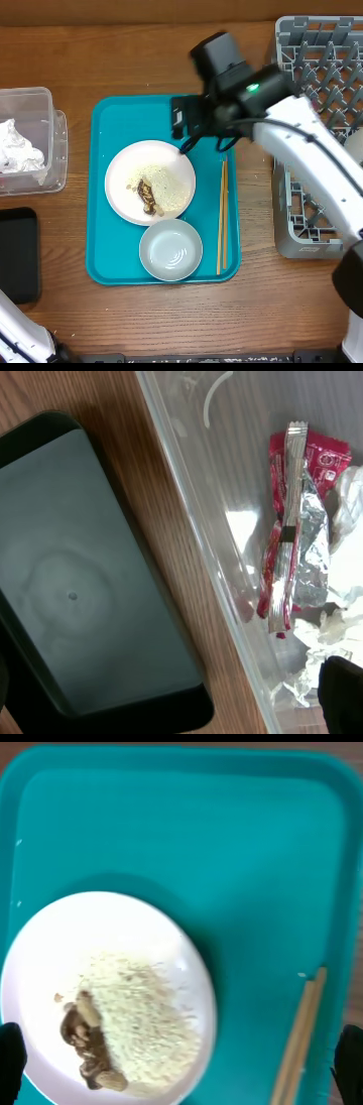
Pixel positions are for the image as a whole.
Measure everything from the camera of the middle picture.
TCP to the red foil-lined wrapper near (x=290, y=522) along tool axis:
4.3 in.
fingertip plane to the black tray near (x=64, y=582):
7.2 in.
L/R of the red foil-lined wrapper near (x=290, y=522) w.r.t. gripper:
Right.
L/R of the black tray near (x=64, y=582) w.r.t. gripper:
Left.
